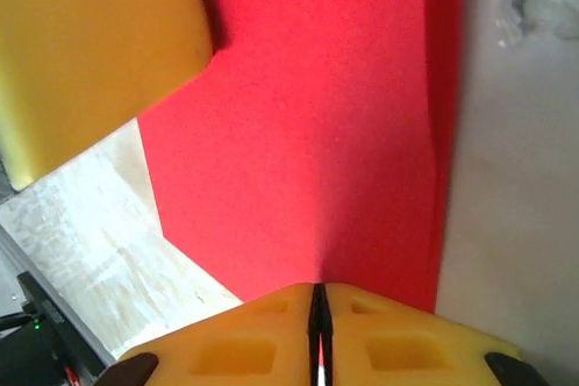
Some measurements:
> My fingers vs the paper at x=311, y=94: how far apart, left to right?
Left: 2 mm
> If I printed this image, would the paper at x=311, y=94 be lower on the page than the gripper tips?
No
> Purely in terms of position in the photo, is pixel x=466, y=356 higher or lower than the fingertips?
Lower
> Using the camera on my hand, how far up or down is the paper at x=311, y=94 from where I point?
Up: 45 mm
